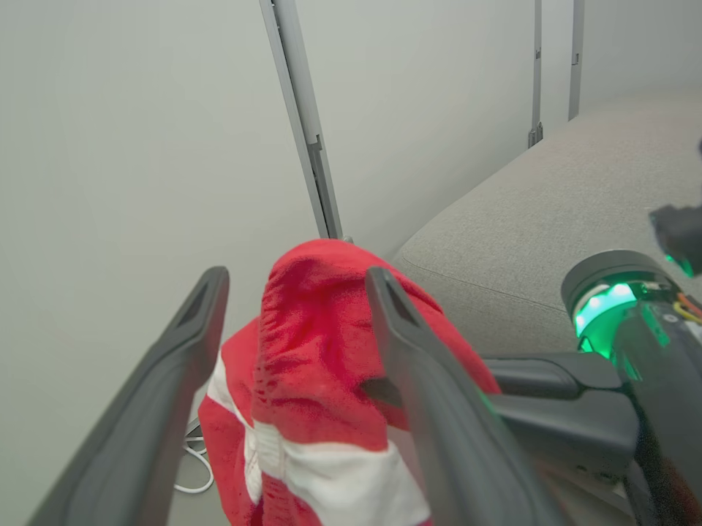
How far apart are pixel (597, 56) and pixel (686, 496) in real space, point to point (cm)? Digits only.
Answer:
166.8
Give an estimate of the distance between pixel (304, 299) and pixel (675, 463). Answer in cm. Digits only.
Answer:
10.3
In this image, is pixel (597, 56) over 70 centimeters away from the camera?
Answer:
Yes.
